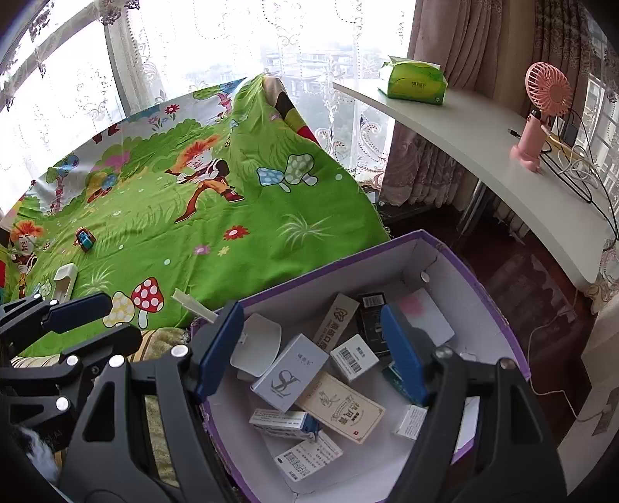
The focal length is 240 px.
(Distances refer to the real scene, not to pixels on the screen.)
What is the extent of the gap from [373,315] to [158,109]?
2.409 feet

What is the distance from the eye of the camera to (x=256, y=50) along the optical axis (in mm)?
509

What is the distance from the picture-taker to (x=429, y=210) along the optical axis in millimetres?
1109

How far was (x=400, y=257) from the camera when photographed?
1.019 feet

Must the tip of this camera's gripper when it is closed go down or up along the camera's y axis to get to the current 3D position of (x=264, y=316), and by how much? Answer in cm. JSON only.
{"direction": "down", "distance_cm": 5.0}

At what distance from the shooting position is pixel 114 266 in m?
0.28

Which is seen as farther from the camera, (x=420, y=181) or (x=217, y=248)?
(x=420, y=181)

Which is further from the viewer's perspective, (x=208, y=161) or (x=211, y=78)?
(x=211, y=78)

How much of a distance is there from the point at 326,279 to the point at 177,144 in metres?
0.50

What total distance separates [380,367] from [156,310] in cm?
29.1

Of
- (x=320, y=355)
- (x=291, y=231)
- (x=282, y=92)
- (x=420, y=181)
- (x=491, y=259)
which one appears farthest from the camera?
(x=491, y=259)

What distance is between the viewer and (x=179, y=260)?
0.28m

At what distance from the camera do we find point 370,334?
0.28m

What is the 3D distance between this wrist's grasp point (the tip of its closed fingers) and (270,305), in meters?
0.14

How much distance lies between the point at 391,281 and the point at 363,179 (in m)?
0.76

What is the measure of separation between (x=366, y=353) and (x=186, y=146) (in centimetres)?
55.6

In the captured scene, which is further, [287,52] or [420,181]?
[420,181]

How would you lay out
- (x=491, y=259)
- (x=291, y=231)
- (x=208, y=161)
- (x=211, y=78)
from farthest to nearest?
(x=491, y=259) → (x=211, y=78) → (x=208, y=161) → (x=291, y=231)

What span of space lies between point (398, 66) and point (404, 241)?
1.177 feet

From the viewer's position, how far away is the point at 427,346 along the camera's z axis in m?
0.08

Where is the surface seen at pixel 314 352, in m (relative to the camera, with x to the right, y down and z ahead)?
(0.001, 0.117, 0.230)

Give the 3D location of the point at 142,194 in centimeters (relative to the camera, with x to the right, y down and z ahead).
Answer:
(-35.8, -9.7, 39.9)

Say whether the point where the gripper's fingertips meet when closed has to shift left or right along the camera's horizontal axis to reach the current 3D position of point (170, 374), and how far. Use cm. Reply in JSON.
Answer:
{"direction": "left", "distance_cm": 4.8}

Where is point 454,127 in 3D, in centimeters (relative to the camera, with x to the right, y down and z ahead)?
(24.2, -19.4, 32.2)

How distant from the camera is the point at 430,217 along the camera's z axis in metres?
1.10

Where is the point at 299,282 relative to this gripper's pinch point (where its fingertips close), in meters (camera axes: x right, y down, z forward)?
(-0.015, 0.008, 0.121)

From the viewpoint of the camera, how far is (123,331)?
0.292 feet
